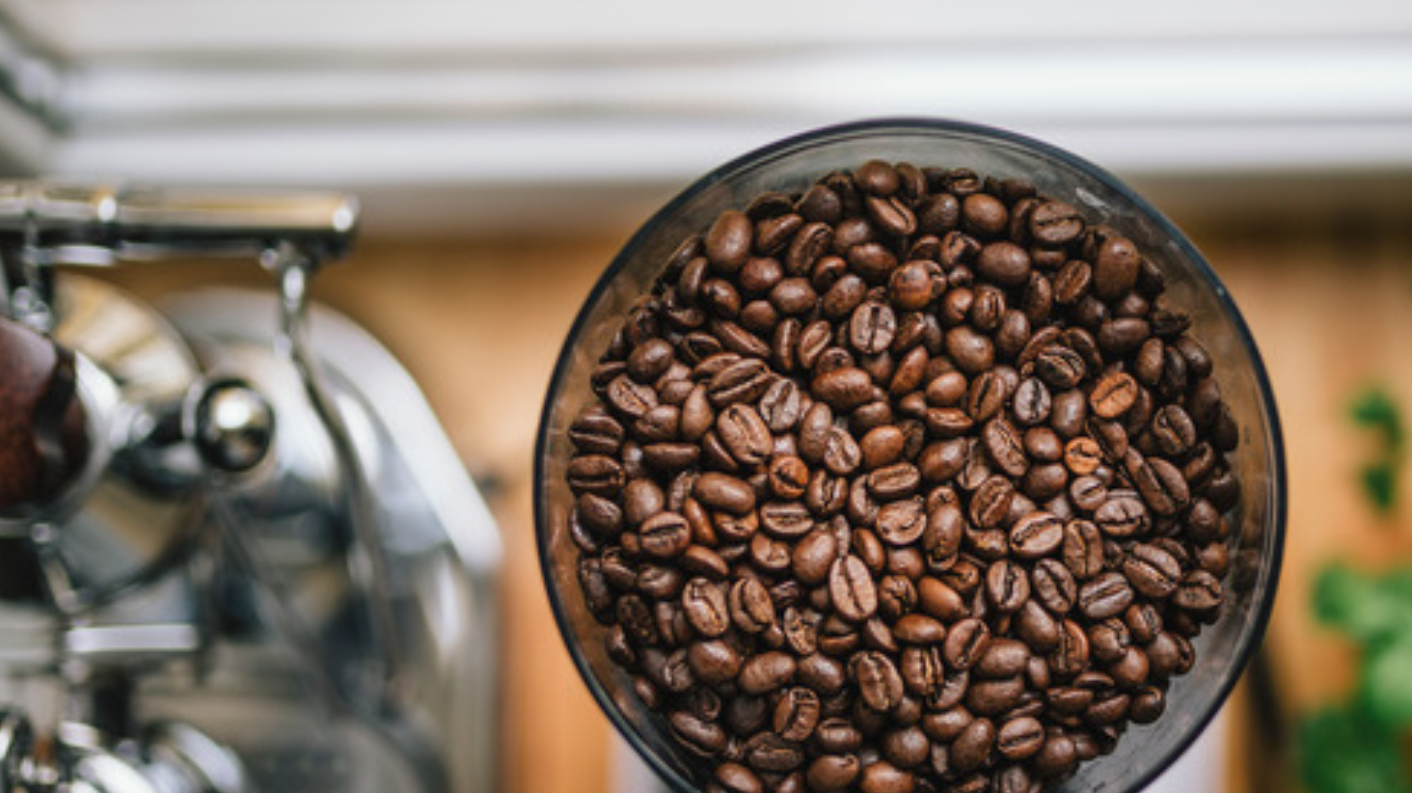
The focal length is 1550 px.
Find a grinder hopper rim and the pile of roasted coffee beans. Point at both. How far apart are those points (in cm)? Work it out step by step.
Grinder hopper rim: pixel (1181, 293), depth ≈ 28.2 cm
Pile of roasted coffee beans: pixel (904, 496), depth ≈ 27.6 cm
Gap across the image ≈ 6.3 cm
Depth gap = 28.2 - 27.6 = 0.6 cm
Distance = √(gap across the image² + depth gap²) = √(6.3² + 0.6²) = 6.3 cm
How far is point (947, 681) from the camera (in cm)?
27.6
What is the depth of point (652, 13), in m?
0.415
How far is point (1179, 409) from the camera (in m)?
0.277
